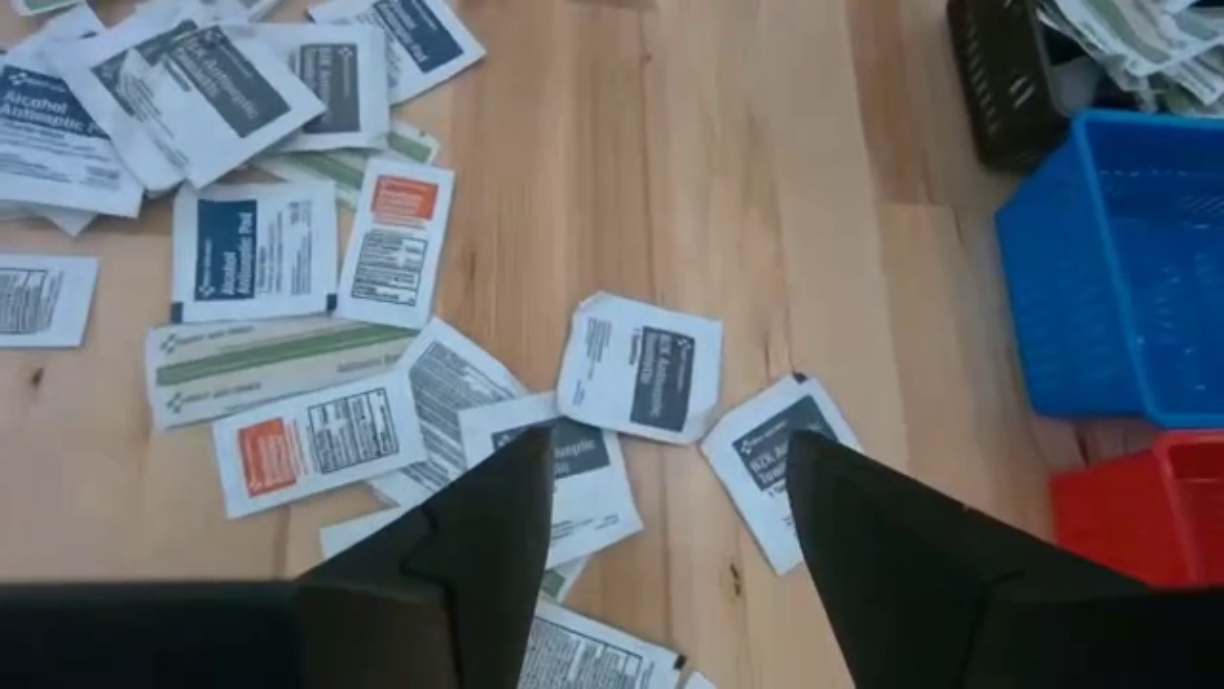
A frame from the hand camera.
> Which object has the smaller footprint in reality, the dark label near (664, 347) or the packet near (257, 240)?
The dark label
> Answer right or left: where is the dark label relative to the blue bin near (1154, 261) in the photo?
Left
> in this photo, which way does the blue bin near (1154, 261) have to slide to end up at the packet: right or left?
Left
